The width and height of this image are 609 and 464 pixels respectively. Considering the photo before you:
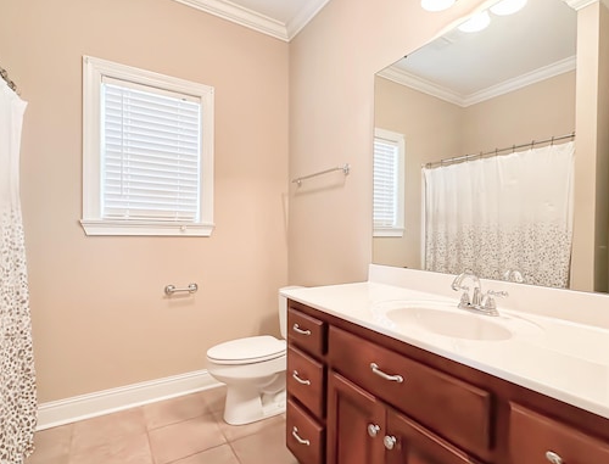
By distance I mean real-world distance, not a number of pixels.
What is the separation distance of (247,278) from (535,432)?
2.05 metres

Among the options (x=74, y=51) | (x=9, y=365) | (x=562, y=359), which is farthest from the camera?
(x=74, y=51)

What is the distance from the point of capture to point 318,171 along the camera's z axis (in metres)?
2.23

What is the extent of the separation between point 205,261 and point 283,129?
1214mm

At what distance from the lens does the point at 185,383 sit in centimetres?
215

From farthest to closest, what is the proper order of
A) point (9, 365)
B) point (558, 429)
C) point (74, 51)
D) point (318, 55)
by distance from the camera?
point (318, 55)
point (74, 51)
point (9, 365)
point (558, 429)

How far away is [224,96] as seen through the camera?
2357 millimetres

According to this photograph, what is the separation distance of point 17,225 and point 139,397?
1253 millimetres

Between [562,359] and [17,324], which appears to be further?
[17,324]

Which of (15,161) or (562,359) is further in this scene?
(15,161)

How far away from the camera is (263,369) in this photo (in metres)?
1.75

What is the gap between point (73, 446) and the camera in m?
1.58

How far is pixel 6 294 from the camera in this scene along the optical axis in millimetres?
1330

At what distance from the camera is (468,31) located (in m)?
1.38

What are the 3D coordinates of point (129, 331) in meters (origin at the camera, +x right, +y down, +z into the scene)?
(-1.14, 0.66, 2.00)

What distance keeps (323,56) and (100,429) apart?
2.71 metres

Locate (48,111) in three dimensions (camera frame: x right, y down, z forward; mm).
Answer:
(-1446, -669, 1827)

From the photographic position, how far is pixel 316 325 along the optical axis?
1205 millimetres

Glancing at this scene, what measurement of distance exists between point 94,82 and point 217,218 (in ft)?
3.50

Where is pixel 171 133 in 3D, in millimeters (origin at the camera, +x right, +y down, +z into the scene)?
(-894, -648, 2158)

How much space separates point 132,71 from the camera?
2.04 metres

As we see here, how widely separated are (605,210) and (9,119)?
2360 mm

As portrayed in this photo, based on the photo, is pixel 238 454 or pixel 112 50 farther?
pixel 112 50
